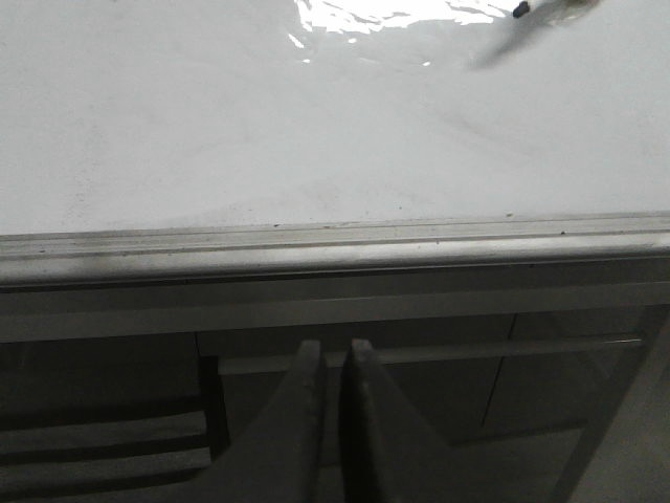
[INFO] pixel <425, 146> observed depth: 0.235 m
[INFO] extra camera distance pixel <299, 209> compared to pixel <421, 451>: 0.153 m
[INFO] pixel <309, 88> to pixel <291, 46> dist: 0.021 m
[INFO] pixel <291, 46> distance from lens: 0.235 m
